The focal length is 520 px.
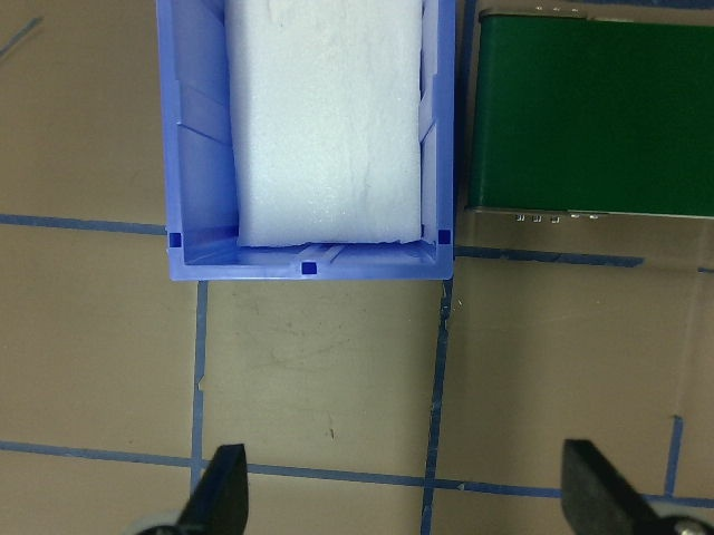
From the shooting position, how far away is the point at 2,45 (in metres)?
0.48

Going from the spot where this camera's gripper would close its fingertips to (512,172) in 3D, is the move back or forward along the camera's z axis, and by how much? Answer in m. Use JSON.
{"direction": "forward", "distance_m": 0.254}

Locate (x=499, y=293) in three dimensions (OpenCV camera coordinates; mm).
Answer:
(132, 26, 497)

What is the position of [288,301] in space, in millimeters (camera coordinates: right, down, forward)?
(-72, 34, 504)

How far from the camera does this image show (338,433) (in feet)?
1.70

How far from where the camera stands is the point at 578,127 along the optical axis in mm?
410

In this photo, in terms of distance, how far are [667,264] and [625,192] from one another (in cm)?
12.4

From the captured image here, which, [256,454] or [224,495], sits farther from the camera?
[256,454]

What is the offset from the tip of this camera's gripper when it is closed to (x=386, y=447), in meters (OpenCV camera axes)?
(0.013, 0.124, 0.359)

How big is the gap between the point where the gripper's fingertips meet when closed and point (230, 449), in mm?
52

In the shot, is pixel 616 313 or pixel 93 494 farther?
pixel 93 494

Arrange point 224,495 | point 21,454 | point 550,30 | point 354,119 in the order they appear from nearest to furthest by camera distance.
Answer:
point 224,495
point 550,30
point 354,119
point 21,454

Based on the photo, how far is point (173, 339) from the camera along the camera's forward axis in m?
0.51

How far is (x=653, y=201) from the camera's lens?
413 millimetres

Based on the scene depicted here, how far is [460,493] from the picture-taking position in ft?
1.72

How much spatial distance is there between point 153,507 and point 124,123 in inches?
15.35

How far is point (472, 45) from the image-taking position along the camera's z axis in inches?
18.48

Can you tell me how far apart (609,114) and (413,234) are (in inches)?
7.25

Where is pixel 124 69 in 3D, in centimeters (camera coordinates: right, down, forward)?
(-22.2, -18.4, 48.1)

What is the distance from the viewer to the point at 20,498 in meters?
0.54

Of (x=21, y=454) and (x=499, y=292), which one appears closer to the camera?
(x=499, y=292)

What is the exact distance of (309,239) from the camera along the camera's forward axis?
46.2 cm

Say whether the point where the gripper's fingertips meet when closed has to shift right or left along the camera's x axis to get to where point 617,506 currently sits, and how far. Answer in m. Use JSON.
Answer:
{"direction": "right", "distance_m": 0.044}

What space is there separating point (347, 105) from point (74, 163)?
270 millimetres

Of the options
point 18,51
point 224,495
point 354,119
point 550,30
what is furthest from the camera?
point 18,51

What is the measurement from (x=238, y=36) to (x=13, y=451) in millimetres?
475

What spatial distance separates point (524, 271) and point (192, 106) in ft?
1.07
